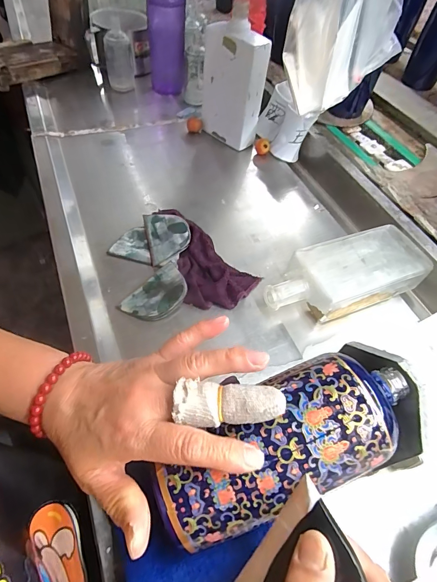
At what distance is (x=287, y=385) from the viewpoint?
237 millimetres

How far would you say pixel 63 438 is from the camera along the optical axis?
0.732 feet

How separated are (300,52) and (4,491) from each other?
521mm

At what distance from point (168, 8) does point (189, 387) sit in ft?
2.480

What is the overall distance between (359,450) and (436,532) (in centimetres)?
15.8

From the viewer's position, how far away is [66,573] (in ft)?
0.864

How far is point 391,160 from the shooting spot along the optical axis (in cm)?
64.2

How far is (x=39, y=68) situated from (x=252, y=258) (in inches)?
25.10

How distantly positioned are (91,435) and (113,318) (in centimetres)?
21.1

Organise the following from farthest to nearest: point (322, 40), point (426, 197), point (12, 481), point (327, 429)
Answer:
point (426, 197)
point (322, 40)
point (12, 481)
point (327, 429)

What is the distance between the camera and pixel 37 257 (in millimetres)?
1155

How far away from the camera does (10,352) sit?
0.257 meters

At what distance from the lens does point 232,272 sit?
1.480 ft

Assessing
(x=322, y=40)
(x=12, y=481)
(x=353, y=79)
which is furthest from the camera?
(x=353, y=79)

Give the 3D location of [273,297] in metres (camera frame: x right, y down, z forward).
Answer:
(0.066, 0.007, 0.407)

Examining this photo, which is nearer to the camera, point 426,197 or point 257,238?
point 257,238

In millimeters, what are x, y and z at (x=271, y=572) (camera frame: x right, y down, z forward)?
(32, 166, 200)

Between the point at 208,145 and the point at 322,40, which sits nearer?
the point at 322,40

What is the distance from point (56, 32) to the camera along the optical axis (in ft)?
2.585

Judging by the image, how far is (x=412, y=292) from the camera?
1.585 feet

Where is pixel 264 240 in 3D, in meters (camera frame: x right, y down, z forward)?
(0.069, -0.077, 0.511)

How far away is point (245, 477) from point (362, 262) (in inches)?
12.63

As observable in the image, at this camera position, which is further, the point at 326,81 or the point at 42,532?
the point at 326,81
